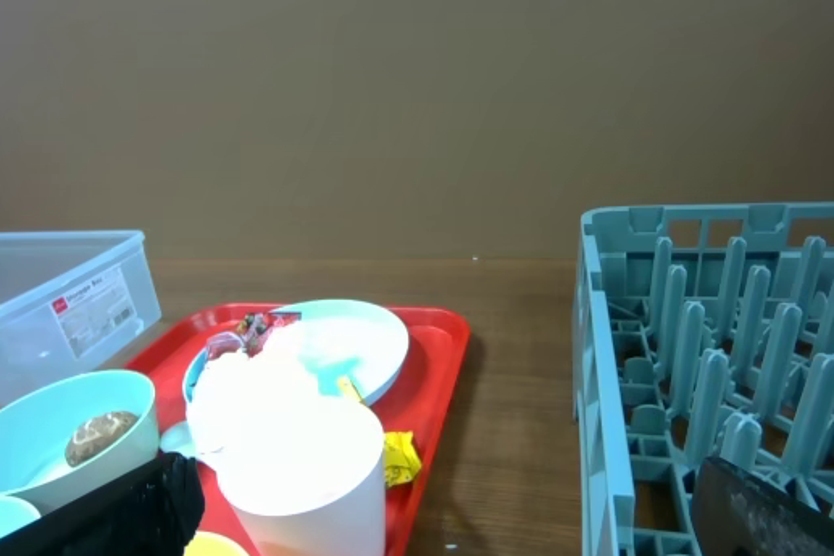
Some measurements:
Prompt: how far sideways is the yellow snack wrapper @ x=402, y=456 from the tool tip
Response: Left by 1.0 in.

Prompt: How far ahead, along the approach direction, is the yellow snack wrapper @ x=402, y=456 from the gripper fingers?
Response: 7.2 in.

